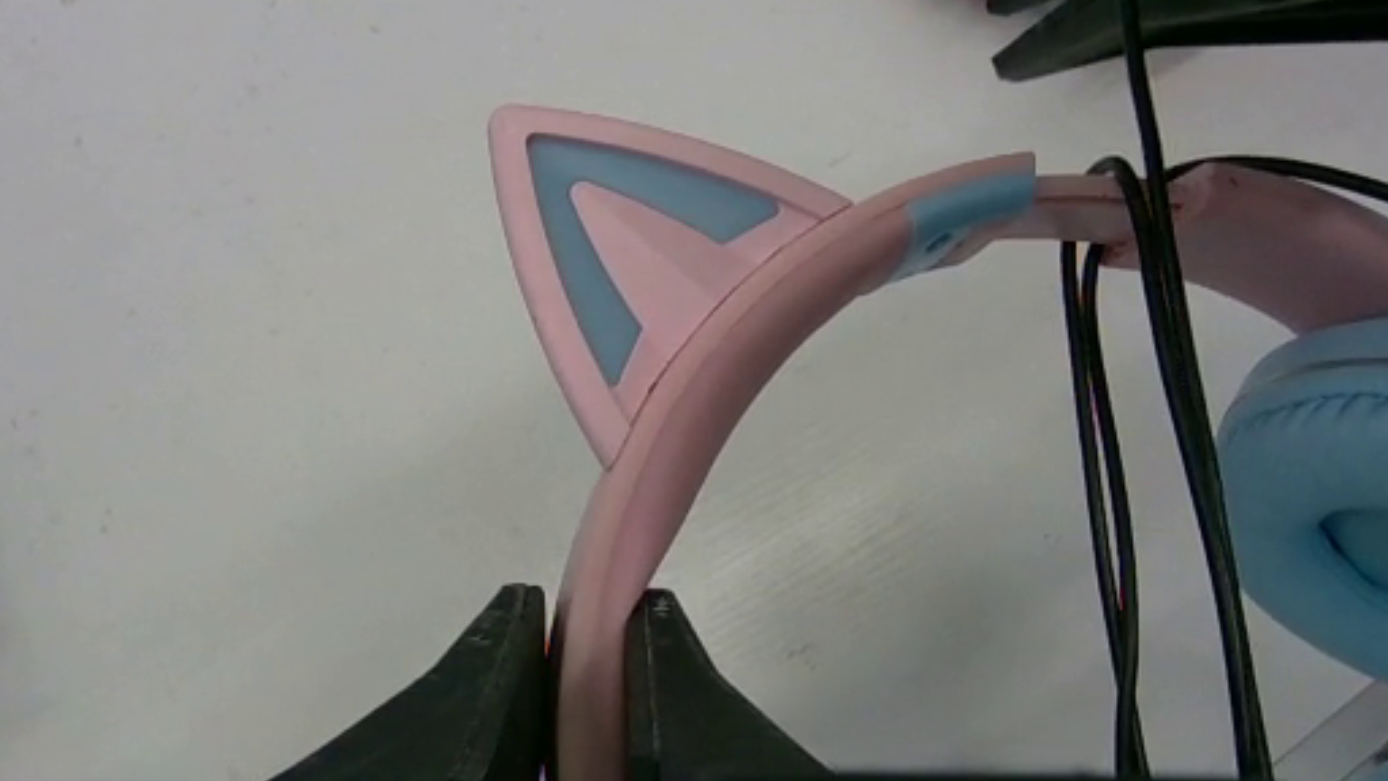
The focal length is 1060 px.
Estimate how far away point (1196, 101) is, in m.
0.45
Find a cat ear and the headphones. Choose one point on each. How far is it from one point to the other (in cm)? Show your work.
Cat ear: pixel (635, 223), depth ≈ 14.6 cm
Headphones: pixel (679, 264), depth ≈ 14.5 cm
Gap in the image plane ≈ 0.8 cm
Depth gap = 14.6 - 14.5 = 0.1 cm
Total distance = √(gap in the image plane² + depth gap²) = √(0.8² + 0.1²) = 0.8 cm
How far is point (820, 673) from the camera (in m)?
0.35
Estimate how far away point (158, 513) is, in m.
0.37
